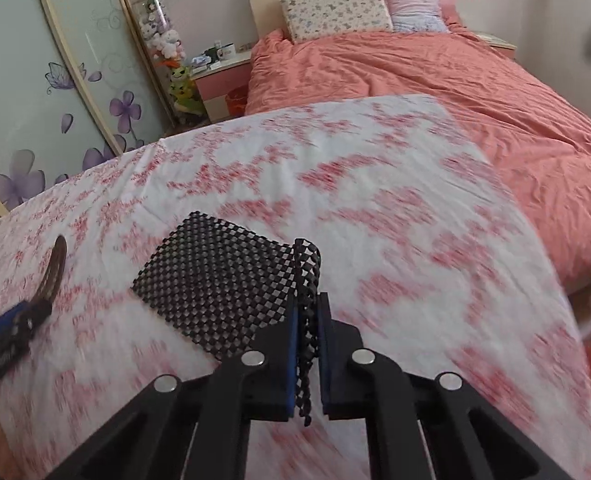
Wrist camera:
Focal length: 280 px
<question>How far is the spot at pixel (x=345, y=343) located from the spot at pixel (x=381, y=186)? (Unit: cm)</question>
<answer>13.1</answer>
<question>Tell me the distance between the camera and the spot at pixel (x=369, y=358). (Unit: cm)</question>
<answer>7.3</answer>
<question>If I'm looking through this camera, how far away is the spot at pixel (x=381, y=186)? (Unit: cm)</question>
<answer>18.5</answer>
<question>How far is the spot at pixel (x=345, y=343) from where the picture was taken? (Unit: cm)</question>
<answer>8.1</answer>
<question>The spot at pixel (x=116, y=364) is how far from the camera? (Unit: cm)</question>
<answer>13.8</answer>
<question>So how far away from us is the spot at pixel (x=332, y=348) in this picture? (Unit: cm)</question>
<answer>7.9</answer>
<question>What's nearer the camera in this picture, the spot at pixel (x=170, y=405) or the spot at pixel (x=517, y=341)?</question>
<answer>spot at pixel (x=170, y=405)</answer>
